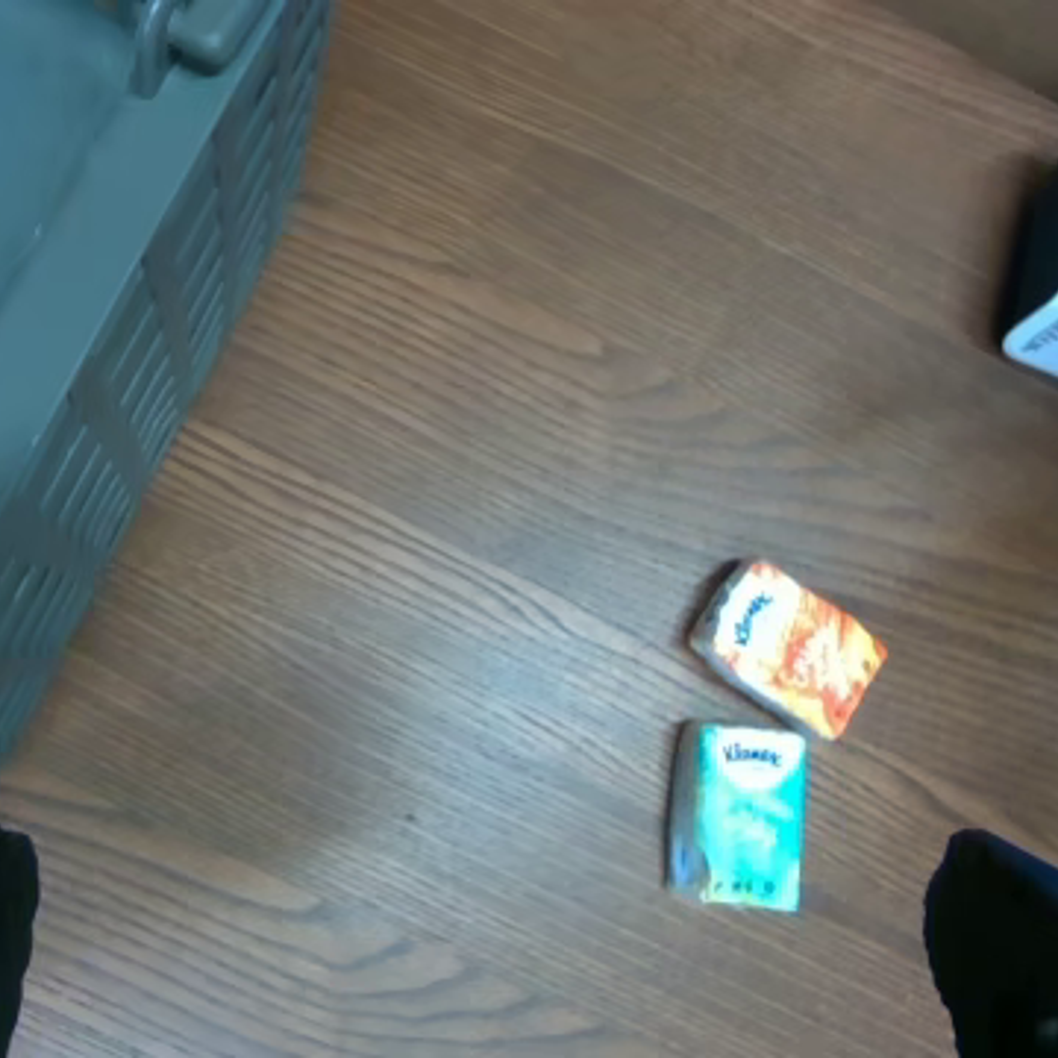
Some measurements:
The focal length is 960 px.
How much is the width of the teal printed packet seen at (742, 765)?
0.057 m
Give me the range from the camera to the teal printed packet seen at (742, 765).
0.412 m
